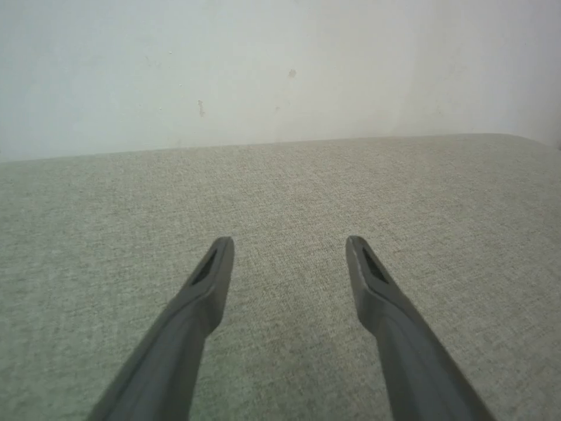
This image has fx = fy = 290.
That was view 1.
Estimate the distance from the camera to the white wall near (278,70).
0.388 m
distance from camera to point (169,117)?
0.382 m
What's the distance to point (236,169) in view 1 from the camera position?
0.243 m
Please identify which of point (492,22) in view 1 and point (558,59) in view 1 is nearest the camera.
Point (492,22) in view 1
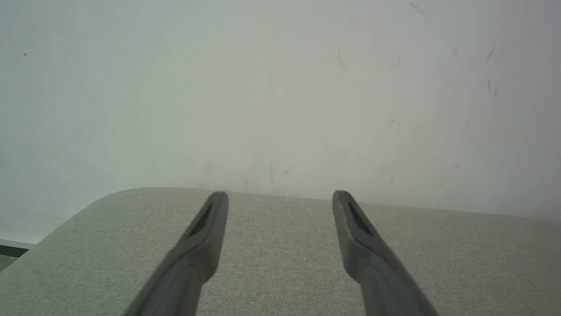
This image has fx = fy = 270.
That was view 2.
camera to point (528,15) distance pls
0.426 m
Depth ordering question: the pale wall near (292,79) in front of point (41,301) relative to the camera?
Nope
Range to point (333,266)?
0.296 m
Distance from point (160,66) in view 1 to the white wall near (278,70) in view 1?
0.148 m
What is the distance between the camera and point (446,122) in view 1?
0.562 m
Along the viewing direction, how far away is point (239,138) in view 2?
0.581 m
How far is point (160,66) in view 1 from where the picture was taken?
0.341 m
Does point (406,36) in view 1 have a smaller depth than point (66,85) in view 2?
Yep
